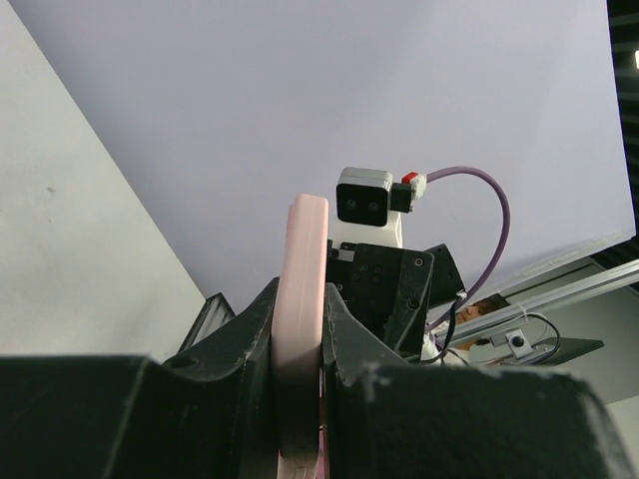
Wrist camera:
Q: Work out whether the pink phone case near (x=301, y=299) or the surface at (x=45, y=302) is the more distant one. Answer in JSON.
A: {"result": "surface at (x=45, y=302)"}
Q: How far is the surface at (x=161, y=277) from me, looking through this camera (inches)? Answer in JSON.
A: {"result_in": 27.9}
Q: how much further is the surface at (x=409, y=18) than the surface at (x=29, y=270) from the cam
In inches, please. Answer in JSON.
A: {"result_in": 9.1}
